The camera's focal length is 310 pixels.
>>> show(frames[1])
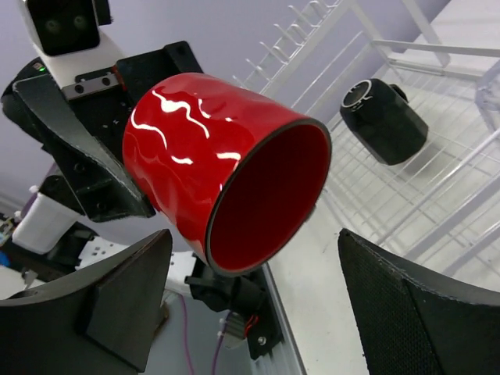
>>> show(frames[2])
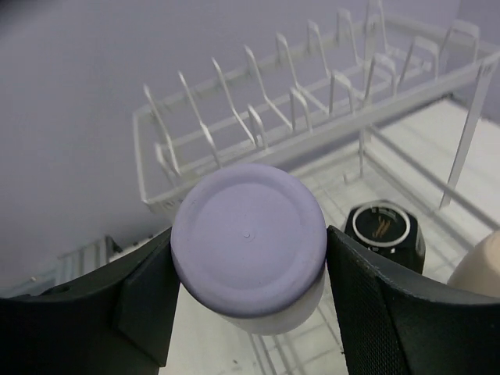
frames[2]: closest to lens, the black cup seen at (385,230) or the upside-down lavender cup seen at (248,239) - the upside-down lavender cup
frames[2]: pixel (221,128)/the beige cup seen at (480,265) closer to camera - the beige cup seen at (480,265)
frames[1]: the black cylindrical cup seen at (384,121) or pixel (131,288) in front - pixel (131,288)
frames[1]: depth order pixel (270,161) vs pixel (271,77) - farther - pixel (271,77)
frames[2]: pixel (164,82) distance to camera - 0.415 m
